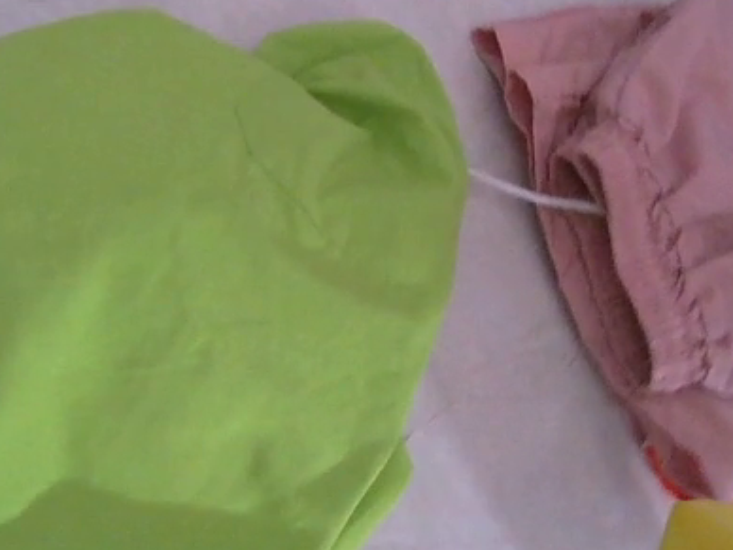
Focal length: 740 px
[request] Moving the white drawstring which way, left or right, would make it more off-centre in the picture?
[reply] Right
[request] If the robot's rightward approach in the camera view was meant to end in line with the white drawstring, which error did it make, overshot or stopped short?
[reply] Stopped short
